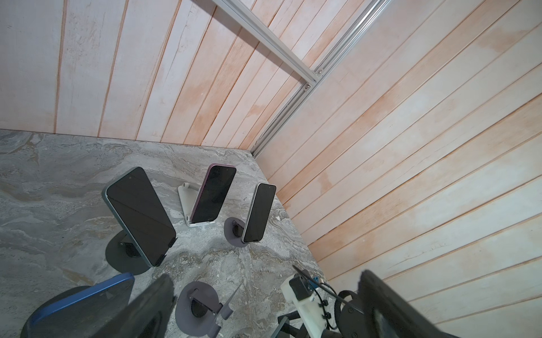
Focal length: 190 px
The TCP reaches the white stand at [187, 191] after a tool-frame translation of 196 mm to the left, 170 mm down and 361 mm forward.
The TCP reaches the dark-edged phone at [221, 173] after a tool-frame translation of 93 mm to the left, 97 mm down and 315 mm forward.
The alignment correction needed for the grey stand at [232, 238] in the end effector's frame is 83 mm to the left and 283 mm down.
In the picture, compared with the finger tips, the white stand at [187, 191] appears higher.
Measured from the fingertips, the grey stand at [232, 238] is 436 mm away.
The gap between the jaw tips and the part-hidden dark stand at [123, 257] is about 355 mm.
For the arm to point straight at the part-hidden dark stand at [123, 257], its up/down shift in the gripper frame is 183 mm down.
